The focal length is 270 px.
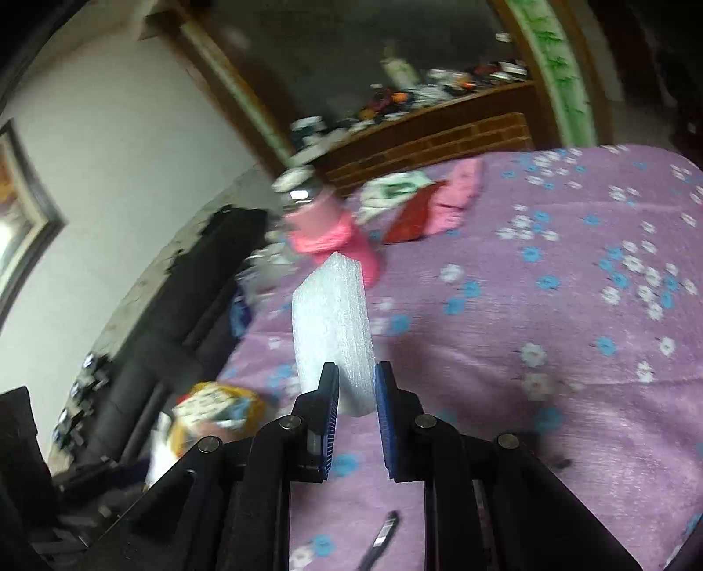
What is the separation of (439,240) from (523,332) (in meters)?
0.204

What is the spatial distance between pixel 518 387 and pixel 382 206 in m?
0.443

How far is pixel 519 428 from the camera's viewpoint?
0.173m

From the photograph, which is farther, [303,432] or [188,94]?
[188,94]

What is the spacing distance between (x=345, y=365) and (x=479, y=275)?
23.8cm

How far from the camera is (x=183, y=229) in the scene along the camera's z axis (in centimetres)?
128.1

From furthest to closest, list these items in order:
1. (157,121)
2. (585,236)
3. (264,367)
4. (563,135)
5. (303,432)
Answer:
(157,121), (563,135), (264,367), (585,236), (303,432)

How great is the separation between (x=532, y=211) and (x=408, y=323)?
0.250 meters

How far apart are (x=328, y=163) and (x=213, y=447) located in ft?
4.783

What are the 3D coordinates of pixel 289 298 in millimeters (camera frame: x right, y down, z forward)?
(-128, -4, 536)

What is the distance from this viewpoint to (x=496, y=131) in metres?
0.840

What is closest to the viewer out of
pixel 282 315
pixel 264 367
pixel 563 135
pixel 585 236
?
pixel 585 236

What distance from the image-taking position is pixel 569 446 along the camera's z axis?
140 millimetres

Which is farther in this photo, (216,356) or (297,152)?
(297,152)

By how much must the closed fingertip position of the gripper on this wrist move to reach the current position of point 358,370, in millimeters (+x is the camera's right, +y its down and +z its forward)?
(1, -1, 6)

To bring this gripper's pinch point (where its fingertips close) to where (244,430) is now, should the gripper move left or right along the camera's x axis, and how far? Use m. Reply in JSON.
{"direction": "left", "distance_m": 0.129}

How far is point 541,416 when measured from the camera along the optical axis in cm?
17.0

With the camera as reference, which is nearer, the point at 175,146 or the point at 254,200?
the point at 175,146

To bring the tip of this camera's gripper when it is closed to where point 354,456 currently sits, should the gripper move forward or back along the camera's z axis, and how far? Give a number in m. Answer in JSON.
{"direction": "forward", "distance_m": 0.106}

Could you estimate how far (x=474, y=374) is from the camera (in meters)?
0.229

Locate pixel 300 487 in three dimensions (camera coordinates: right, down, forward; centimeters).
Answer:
(-5.7, 19.7, 23.7)

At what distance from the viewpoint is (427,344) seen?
11.15 inches

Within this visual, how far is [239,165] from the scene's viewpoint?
1481mm

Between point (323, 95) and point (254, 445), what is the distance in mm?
1623

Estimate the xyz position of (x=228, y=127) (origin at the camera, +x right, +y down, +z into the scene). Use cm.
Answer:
(-79.6, -108.7, 135.0)

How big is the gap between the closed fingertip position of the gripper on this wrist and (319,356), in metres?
0.030

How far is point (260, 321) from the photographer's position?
533 mm
